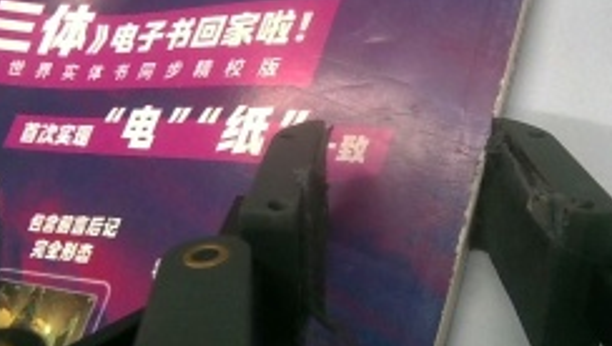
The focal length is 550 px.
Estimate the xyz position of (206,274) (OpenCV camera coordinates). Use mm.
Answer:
(-11, 11, 65)

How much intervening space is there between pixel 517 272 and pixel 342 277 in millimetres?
36

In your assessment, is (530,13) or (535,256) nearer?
(535,256)

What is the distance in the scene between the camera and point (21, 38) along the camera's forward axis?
0.174 metres

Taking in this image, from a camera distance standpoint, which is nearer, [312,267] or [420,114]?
[312,267]

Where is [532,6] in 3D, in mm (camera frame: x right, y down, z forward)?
(50, -37, 114)

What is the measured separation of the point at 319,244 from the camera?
3.35 inches

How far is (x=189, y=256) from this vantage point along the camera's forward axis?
0.226ft

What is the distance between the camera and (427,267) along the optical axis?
0.100 m

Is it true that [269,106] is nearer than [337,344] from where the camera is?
No

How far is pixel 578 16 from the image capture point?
109 millimetres

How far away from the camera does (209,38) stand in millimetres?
138

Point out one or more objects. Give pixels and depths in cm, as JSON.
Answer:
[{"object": "purple magazine", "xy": [206, 16], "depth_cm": 14.1}]

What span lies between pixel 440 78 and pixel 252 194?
5.4cm

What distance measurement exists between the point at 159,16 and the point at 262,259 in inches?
3.95

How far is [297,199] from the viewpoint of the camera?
0.237ft

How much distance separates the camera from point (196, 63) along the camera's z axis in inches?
5.40

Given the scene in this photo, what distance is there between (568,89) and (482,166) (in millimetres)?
28
